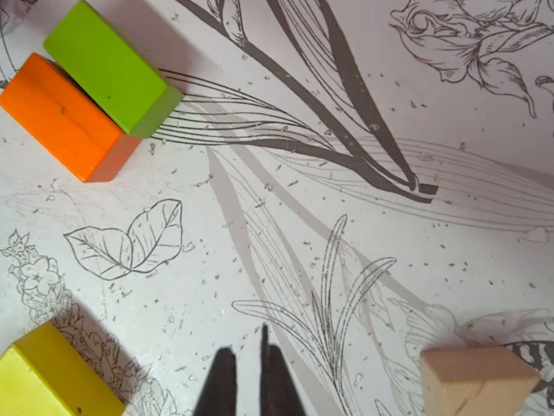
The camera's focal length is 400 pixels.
**Question:** Give me the range from the camera to the spot at <46, 5>. Give it in mm. Number only.
**Answer:** 203

**Question:** Give the depth of the spot at <91, 245> relative to the camera. Give it in mm. Number only.
**Answer:** 213

**Question:** What's the depth of the spot at <313, 403> in this frame (mm)? Number only.
**Answer:** 219

**Question:** The spot at <59, 230> or the spot at <35, 65>, farther from camera?
**Answer:** spot at <59, 230>

**Question:** Next, the distance between the spot at <313, 403> and the spot at <263, 292>. Give it in mm. Number only.
**Answer:** 56

**Question:** Please tell me the depth of the spot at <315, 14> as seen from the camera. Give it in mm. Number only.
**Answer:** 203

**Question:** How far does the spot at <263, 292> lie from the point of view of this shot (mm)? Number only.
**Answer:** 215

